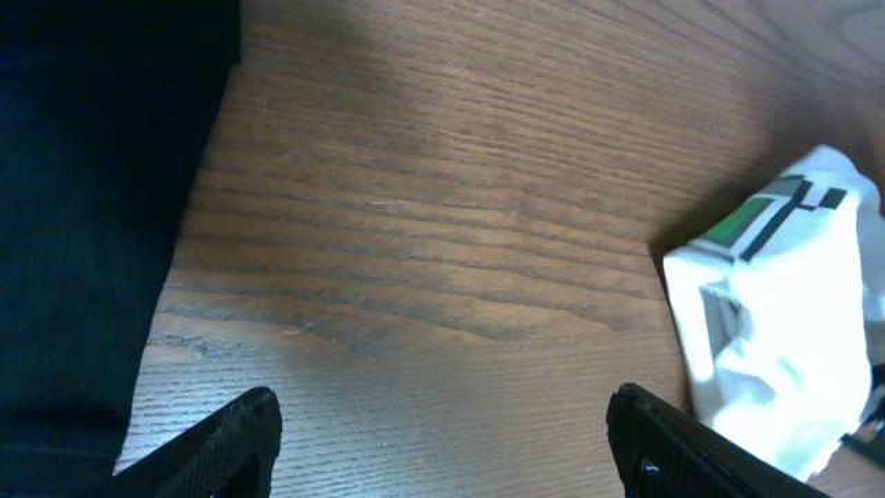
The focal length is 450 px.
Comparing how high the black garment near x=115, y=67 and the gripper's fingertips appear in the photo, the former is higher.
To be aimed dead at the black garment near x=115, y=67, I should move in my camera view up.
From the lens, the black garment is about 0.167 m away.
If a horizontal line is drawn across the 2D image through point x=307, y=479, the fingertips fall above it.
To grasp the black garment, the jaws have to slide left.
